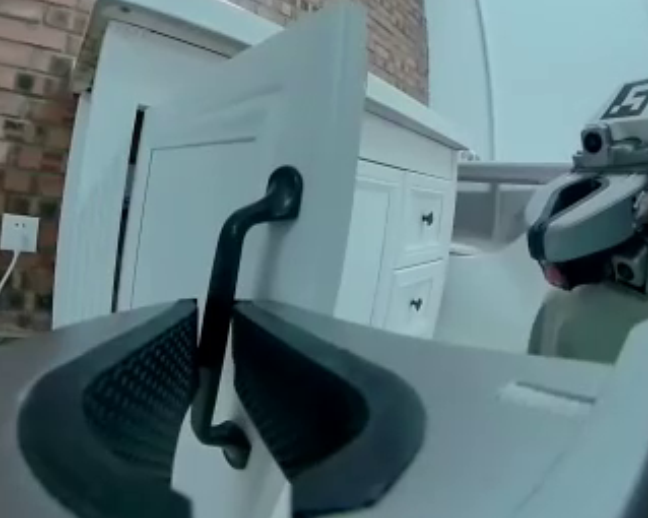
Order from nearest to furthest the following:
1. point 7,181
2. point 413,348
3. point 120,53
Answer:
1. point 413,348
2. point 120,53
3. point 7,181

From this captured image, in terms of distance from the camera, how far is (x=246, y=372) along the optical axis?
4.48 inches

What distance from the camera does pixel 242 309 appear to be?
108 mm

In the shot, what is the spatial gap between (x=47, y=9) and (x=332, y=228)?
856 millimetres

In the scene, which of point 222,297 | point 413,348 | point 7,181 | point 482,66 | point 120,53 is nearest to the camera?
point 413,348

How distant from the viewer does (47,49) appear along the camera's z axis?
1.297 feet

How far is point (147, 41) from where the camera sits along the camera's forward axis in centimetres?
23.9

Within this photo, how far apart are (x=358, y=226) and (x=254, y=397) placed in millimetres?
520

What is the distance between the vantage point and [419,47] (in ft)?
5.43

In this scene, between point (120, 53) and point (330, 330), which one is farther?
point (120, 53)

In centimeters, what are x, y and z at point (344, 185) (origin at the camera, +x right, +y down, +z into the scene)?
(0.9, -2.8, 12.0)

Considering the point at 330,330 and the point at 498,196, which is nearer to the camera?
the point at 330,330

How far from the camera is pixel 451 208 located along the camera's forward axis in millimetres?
957

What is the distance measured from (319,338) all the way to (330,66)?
99 mm

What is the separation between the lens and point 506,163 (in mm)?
1052

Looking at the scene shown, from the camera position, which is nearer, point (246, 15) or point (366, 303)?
point (246, 15)

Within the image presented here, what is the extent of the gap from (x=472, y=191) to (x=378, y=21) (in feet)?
3.40

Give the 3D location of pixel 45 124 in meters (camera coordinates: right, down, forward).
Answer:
(-0.628, -0.272, 0.462)

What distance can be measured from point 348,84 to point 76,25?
2.650 feet

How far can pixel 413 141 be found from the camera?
71.3cm

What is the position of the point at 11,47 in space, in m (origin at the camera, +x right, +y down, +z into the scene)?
(-0.681, -0.432, 0.330)

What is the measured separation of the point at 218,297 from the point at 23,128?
0.75 m

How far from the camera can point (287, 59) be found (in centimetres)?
11.8
